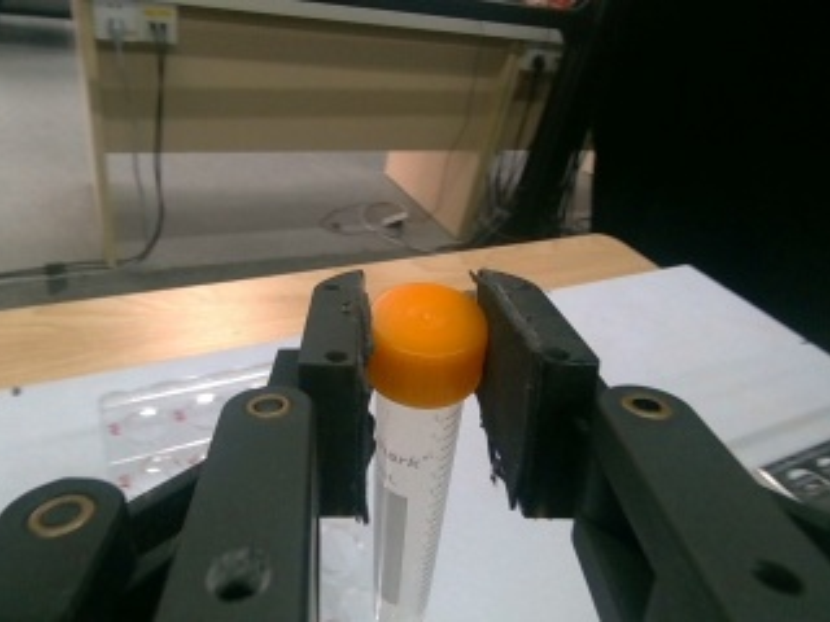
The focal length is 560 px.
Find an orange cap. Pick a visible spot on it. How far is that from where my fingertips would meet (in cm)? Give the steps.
Where the fingertips would meet: at (414, 342), depth ≈ 11.2 cm
Orange cap: at (429, 330), depth ≈ 9.3 cm
Forward = object depth − fingertip depth = 9.3 − 11.2 = -1.9 cm
Right of the fingertips ≈ 0.1 cm
Down from the fingertips ≈ -0.3 cm
Total distance = √(forward² + right² + down²) = √((-1.9)² + 0.1² + (-0.3)²) = 1.9 cm
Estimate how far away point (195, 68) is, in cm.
132.1
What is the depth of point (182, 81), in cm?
132.8
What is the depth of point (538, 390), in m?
0.077
